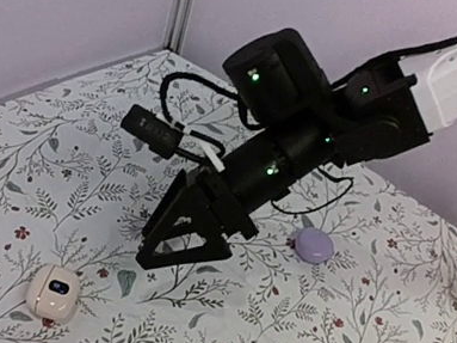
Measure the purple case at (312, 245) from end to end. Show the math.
Actual size ~ 5.0 cm
Edges: (298, 230), (327, 260)
Size in the image = sqrt((327 - 298)**2 + (260 - 230)**2) = 42 px
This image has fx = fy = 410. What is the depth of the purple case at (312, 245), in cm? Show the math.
Distance from the camera = focal length * actual size / size in the image = 410 * 5.0 / 42 = 48.8 cm
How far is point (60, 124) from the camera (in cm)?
54.5
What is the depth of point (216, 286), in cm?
41.4
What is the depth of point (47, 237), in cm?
40.2
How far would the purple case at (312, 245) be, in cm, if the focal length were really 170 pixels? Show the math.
Distance from the camera = focal length * actual size / size in the image = 170 * 5.0 / 42 = 20.2 cm
